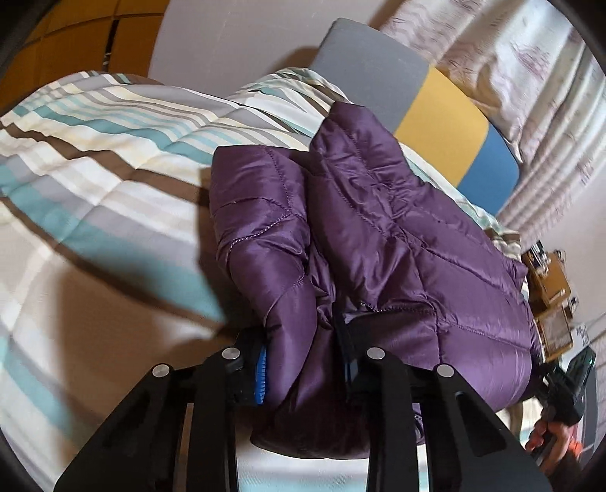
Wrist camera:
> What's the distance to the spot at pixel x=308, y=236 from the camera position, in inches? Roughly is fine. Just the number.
5
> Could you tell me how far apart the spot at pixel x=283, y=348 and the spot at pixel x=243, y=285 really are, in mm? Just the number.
34
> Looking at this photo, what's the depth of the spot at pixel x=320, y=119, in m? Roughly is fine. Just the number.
0.42
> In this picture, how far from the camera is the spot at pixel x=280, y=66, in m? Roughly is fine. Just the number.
0.84
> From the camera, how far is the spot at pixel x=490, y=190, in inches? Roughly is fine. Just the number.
33
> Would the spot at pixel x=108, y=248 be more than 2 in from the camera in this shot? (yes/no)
Yes.
